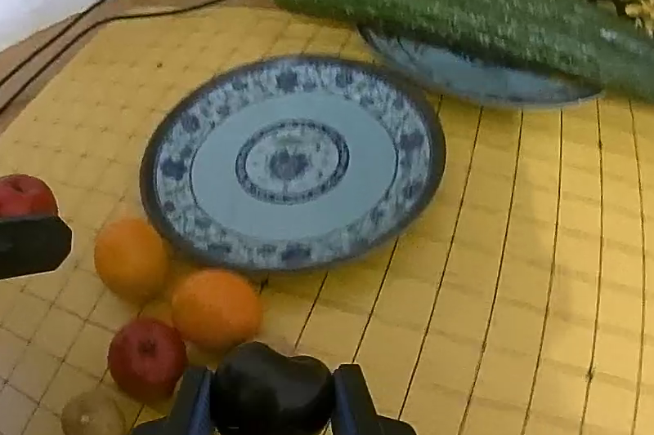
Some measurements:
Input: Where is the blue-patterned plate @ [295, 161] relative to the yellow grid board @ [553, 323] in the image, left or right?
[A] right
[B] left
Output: B
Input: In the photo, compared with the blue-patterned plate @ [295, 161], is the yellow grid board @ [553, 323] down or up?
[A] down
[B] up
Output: A
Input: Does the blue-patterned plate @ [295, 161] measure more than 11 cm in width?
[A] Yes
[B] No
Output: A
